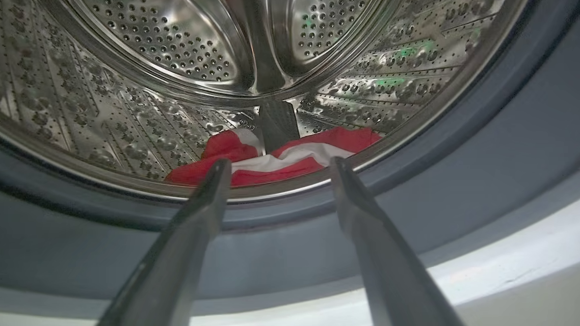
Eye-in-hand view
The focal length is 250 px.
what depth is the surface at (326,46) at
about 45.8cm
Need depth of the surface at (539,243) from the camera.
about 17.9cm
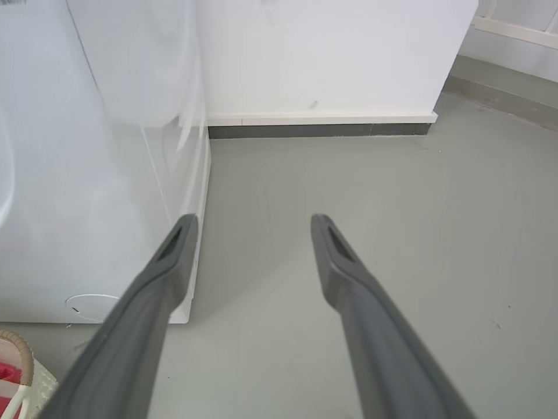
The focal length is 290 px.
what depth is the surface at (553,121) at
about 103.5cm
Need depth of the surface at (55,277) from the camera.
about 33.5cm
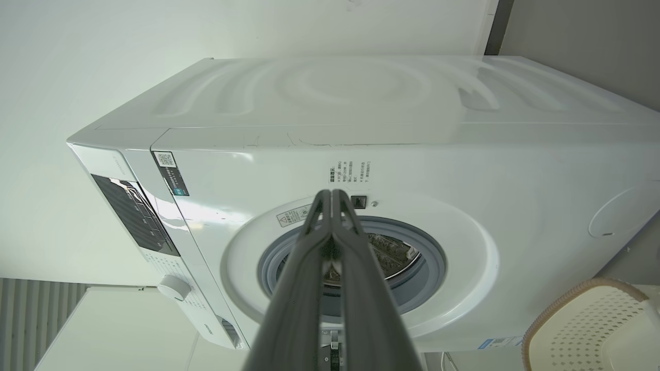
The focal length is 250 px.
what depth is the surface at (352,144) at
about 28.7cm
Need depth of the surface at (215,179) from the camera.
about 31.2cm
